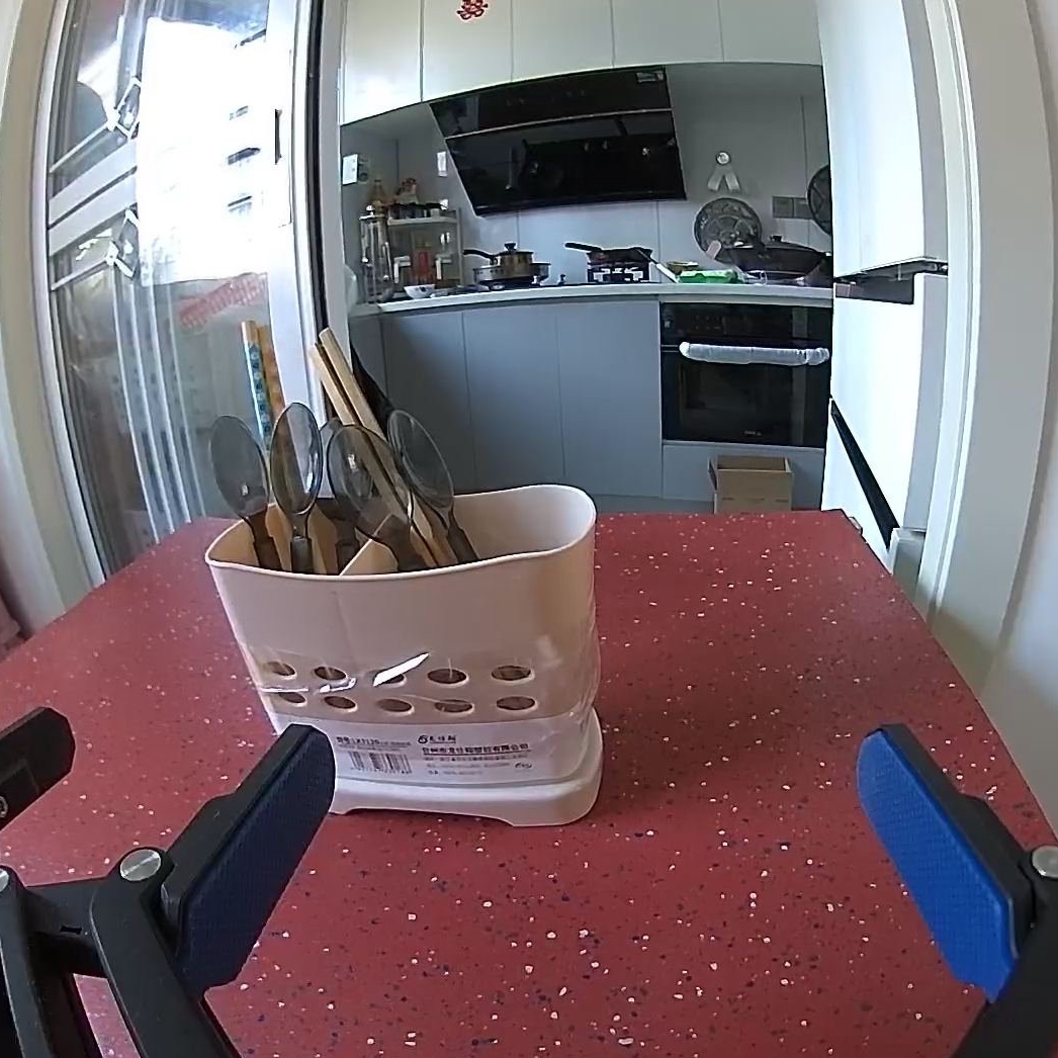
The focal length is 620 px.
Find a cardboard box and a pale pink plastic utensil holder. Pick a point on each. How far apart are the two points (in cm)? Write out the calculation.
Cardboard box: pixel (741, 480), depth ≈ 181.7 cm
Pale pink plastic utensil holder: pixel (449, 686), depth ≈ 22.9 cm
Difference in the image plane ≈ 56.5 cm
Depth difference = 181.7 - 22.9 = 158.8 cm
Total distance = √(difference in the image plane² + depth difference²) = √(56.5² + 158.8²) = 168.6 cm
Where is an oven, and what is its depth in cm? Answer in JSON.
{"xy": [747, 366], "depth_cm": 184.5}
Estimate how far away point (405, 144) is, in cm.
223.6
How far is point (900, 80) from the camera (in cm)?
45.0
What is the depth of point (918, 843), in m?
0.08
